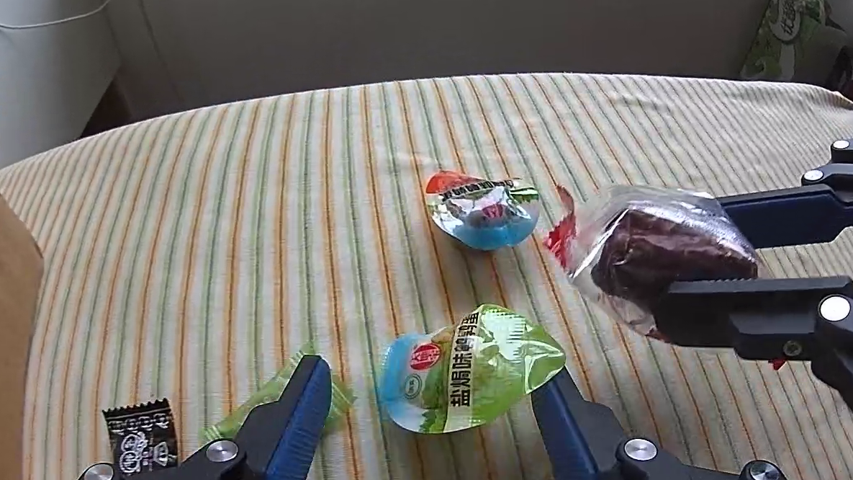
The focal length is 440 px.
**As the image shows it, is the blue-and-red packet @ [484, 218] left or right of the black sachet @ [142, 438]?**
Right.

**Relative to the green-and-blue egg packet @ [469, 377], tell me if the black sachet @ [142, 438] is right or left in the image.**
Left.

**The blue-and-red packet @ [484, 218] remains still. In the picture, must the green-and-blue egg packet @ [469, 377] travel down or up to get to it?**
Up.

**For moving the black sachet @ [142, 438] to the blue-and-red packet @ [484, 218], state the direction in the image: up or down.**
Up.

